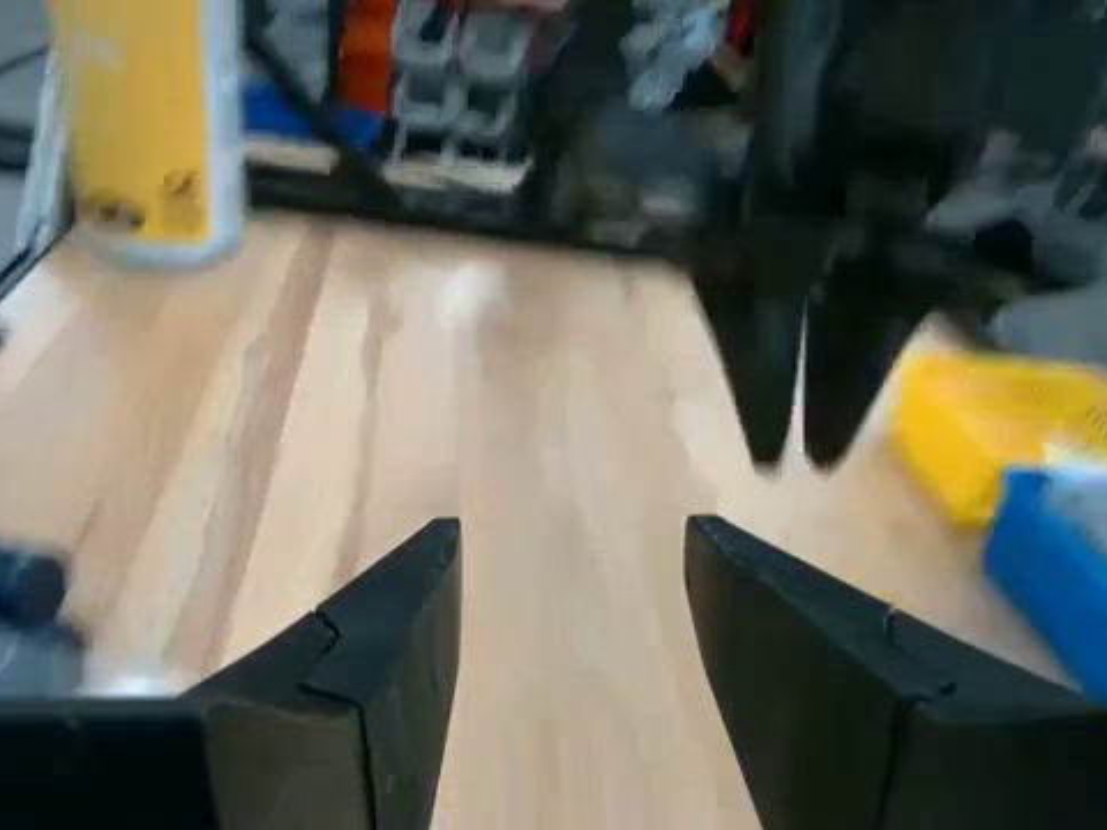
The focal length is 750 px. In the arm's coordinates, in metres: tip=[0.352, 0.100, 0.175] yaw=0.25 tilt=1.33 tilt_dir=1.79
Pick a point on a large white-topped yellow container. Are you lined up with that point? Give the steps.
Large white-topped yellow container: at (144, 49)
Spot straight below the gripper: below the picture
Gap right in the picture ≈ -0.215 m
Gap up in the picture ≈ 0.391 m
Picture right, in the arm's axes = (cos(yaw), sin(yaw)) = (cos(0.25), sin(0.25)) = (0.969, 0.247)
Picture up, in the arm's axes = (-sin(yaw), cos(yaw)) = (-0.247, 0.969)
Move = gap right × picture right + gap up × picture up = -0.215 × (0.969, 0.247) + 0.391 × (-0.247, 0.969) = (-0.305, 0.326) m
Goal = tip + move = (0.352, 0.100) + (-0.305, 0.326) = (0.047, 0.426) m
Distance to move = √((-0.305)² + 0.326²) = 0.446 m
Lined up (within 0.02 m)? 0.446 ≥ 0.02, so no
